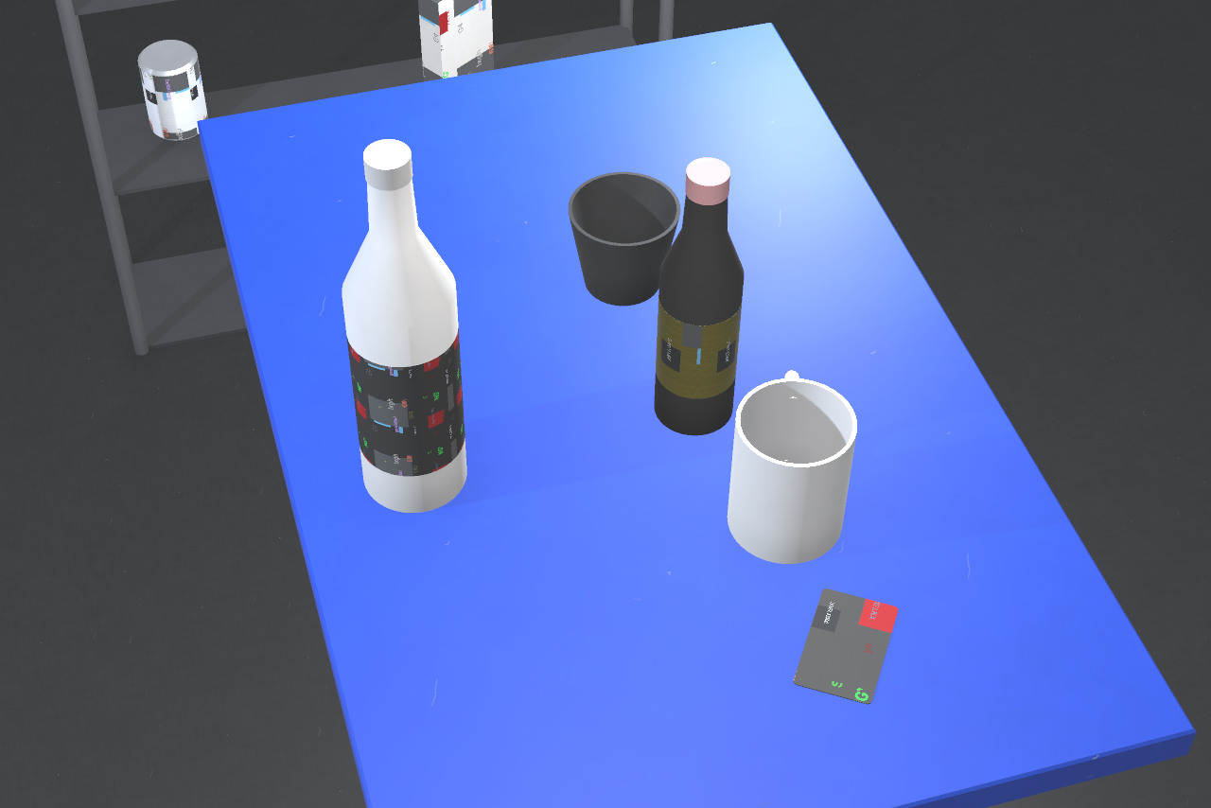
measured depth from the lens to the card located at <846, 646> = 1.3 meters
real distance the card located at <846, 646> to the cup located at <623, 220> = 0.4 meters
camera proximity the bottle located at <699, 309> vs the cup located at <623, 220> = the bottle
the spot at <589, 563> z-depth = 1.4 meters
